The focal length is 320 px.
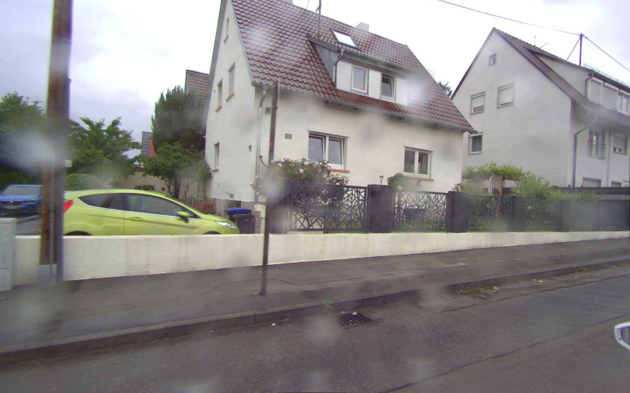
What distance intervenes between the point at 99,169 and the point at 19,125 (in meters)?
26.3

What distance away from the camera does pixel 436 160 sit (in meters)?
14.3

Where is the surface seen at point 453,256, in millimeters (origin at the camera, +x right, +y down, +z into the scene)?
(3339, 1361, 7904)

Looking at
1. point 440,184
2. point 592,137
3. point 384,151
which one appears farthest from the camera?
point 592,137

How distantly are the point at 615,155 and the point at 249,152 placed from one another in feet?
80.2

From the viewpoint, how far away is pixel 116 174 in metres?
15.7

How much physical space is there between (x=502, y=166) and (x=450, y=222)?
1099cm

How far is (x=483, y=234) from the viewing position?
374 inches

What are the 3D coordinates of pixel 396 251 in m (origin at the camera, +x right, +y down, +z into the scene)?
(1.94, 1.24, 7.89)

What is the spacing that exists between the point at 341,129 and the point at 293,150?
6.84ft

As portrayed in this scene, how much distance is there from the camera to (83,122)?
615 inches

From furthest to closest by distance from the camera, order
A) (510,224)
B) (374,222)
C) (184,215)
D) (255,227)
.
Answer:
(510,224), (255,227), (374,222), (184,215)

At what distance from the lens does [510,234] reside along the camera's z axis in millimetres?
10084

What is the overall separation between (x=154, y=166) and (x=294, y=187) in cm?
999

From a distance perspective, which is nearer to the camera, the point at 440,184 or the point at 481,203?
the point at 481,203

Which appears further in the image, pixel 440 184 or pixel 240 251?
pixel 440 184

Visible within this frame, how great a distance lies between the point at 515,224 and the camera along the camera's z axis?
10.3 meters

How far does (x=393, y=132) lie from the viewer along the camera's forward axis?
13.0 metres

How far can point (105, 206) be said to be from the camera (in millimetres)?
6400

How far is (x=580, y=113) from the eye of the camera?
62.2 feet

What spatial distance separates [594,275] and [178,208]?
29.8ft

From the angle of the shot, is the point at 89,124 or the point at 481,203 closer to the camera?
the point at 481,203

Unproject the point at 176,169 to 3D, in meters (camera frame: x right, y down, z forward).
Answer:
(-6.62, -1.35, 15.17)
